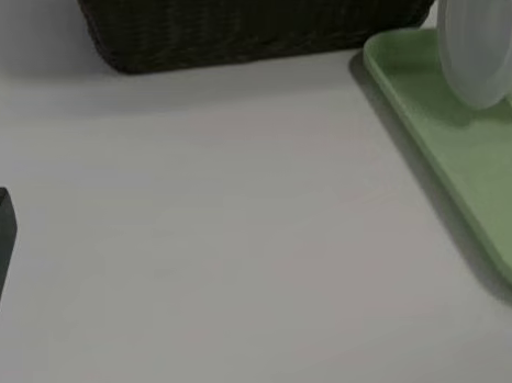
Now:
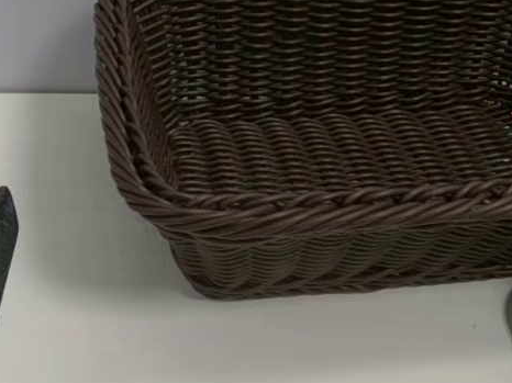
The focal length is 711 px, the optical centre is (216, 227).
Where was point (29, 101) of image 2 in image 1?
out of view
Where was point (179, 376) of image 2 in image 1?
[106, 114]
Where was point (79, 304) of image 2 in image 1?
[29, 86]
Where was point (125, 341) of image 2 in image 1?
[65, 101]
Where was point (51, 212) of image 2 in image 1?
[4, 43]
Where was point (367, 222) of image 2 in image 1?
out of view
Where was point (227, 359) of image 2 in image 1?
[141, 103]
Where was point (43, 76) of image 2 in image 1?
out of view
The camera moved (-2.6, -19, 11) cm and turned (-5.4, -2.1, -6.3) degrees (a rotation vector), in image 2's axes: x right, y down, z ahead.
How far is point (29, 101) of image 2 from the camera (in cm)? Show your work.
In image 1: out of view, so can't triangulate
Estimated depth ≈ 46.8 cm
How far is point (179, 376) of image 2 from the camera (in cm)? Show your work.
In image 1: (106, 114)
Lens distortion: small
Corrected for the turn = (106, 114) rotated by (5.4, 2.1, 6.3) degrees = (147, 35)
Shift in y = 35 - 376 = -341 px
Pixels from centre = 35 - 227 = -192 px
Depth = (focal length · move down - pixels from centre · move ahead) / shift = (711 · (-19) - (-192) · 11) / (-341) = (-13509 - (-2112)) / (-341) = -11397 / (-341) = 33.4 cm
